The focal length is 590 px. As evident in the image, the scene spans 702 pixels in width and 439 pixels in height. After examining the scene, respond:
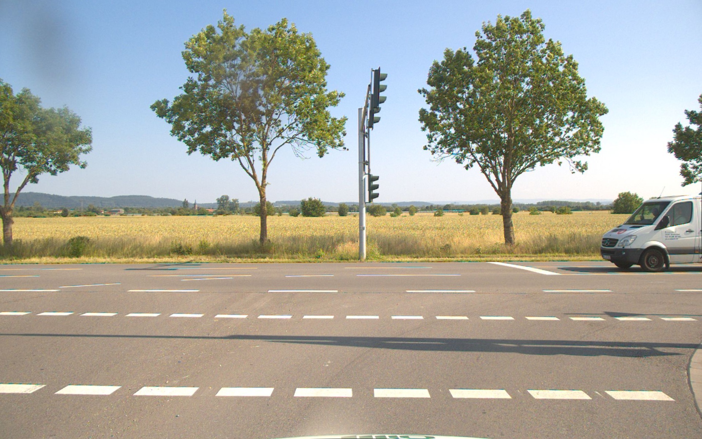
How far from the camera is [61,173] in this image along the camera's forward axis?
37020mm

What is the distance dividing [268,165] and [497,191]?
13243 mm

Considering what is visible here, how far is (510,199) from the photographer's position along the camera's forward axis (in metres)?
33.3

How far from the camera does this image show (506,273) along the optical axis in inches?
681

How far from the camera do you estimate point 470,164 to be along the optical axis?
38318mm

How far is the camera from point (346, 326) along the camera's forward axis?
8.38 m

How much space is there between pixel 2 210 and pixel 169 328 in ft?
100

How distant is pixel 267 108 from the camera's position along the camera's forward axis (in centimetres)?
3303

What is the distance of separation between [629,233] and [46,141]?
1156 inches

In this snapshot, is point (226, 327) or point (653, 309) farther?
point (653, 309)

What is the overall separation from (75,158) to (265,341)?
33.2 metres

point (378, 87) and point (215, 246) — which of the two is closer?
point (378, 87)

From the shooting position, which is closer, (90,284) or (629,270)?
(90,284)

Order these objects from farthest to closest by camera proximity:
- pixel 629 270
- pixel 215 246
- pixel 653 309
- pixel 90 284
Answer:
pixel 215 246 → pixel 629 270 → pixel 90 284 → pixel 653 309

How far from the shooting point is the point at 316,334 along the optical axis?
25.5 ft

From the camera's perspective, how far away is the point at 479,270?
60.3 feet

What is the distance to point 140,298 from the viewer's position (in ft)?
37.4

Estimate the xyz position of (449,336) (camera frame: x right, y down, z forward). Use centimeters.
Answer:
(120, 148, 764)

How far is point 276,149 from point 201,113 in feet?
17.5

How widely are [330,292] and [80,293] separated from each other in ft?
17.0

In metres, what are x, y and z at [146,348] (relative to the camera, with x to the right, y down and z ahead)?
(-2.46, 1.48, 6.90)

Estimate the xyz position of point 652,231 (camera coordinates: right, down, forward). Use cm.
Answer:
(898, 46, 1793)

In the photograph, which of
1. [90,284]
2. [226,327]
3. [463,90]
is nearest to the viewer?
[226,327]
